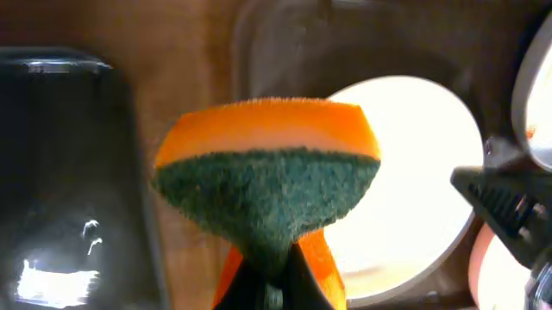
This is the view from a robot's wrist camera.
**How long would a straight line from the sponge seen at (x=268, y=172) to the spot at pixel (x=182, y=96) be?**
13.5 cm.

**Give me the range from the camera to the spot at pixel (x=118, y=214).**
19.5 cm.

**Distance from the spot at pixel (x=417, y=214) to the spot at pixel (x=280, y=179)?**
23.1 cm.

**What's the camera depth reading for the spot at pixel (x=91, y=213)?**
19.1 cm.

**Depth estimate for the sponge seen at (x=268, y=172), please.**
6.6 cm.

